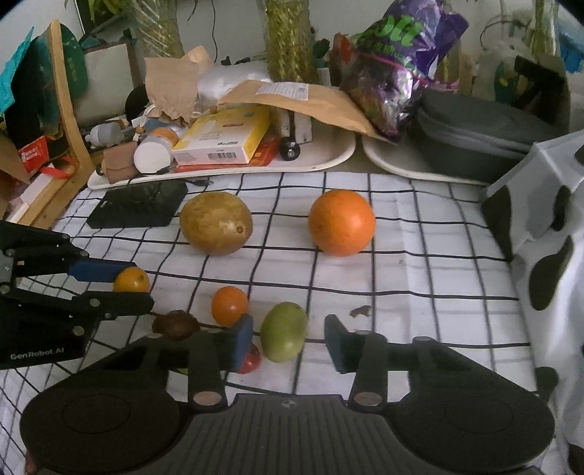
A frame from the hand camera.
- object width the orange at (341, 218): 5.1cm
- lens-to-white plate at (331, 145) distance: 31.8cm
- the tan oval fruit at (215, 220) width, estimated: 5.5cm
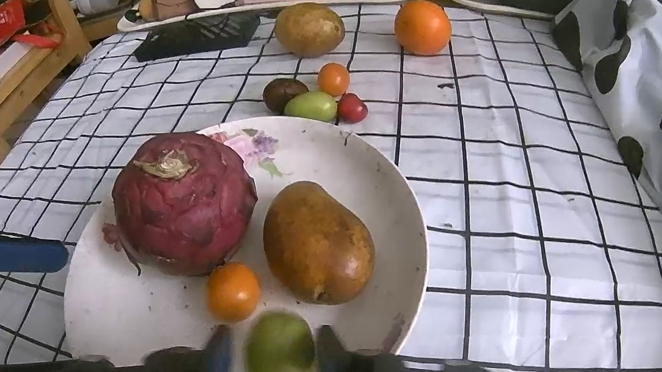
- object width the small orange fruit at (232, 284): 2.6cm
- lens-to-white plate at (121, 315) distance: 22.4cm
- the wrinkled purple-red fruit at (185, 198) width, estimated: 7.3cm
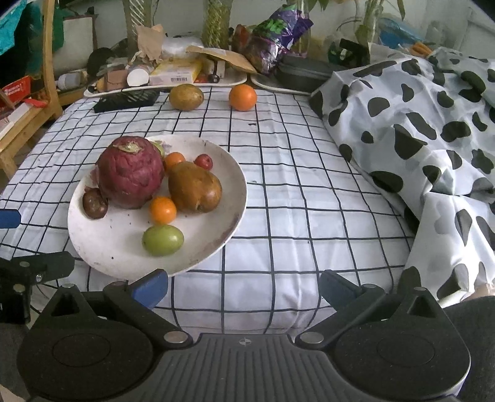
- object width the green fruit at (162, 240): 2.8cm
- lens-to-cow-print blanket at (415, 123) distance: 30.6cm
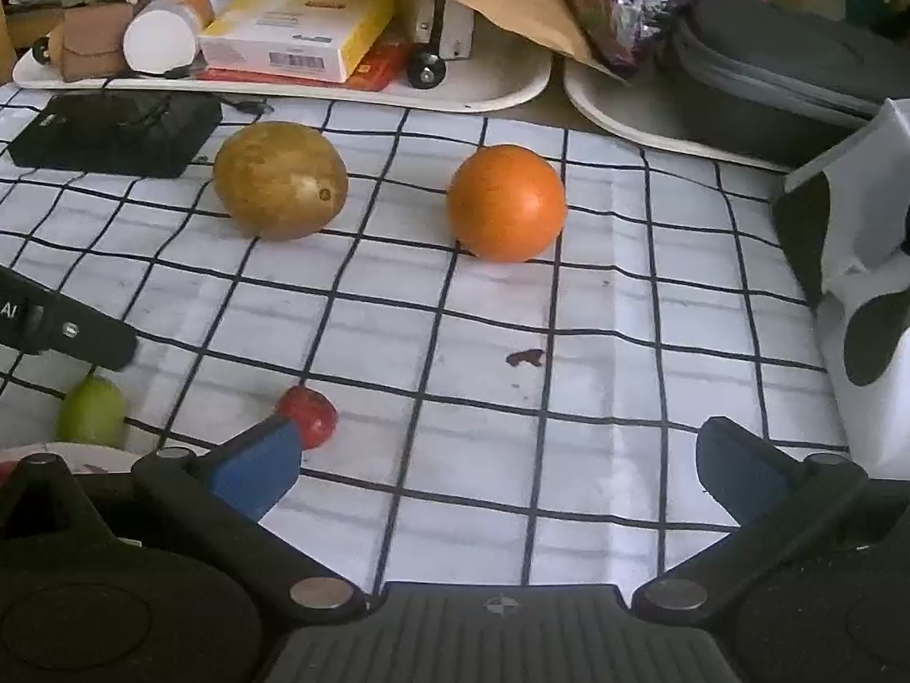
- lens-to-orange distance: 24.6cm
